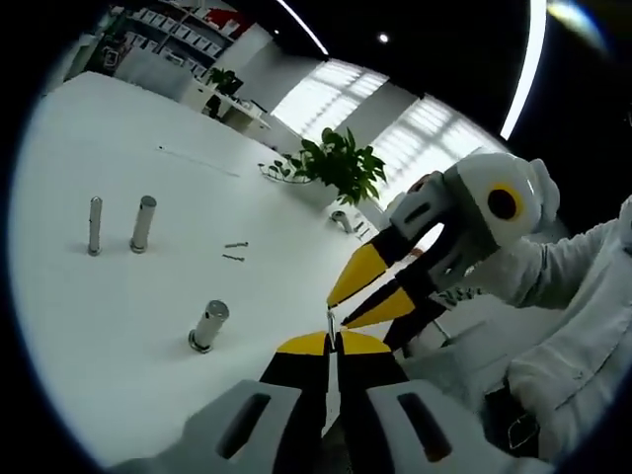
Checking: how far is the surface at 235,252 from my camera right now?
Approx. 0.31 m

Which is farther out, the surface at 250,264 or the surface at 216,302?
The surface at 250,264

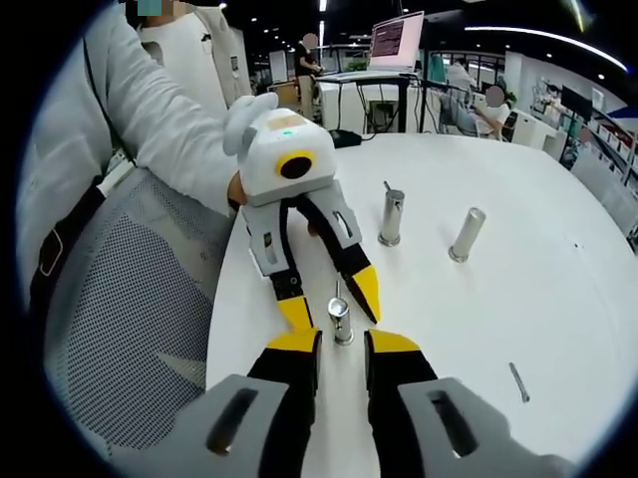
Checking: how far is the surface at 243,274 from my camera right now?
Approx. 0.23 m

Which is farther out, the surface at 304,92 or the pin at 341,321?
The surface at 304,92

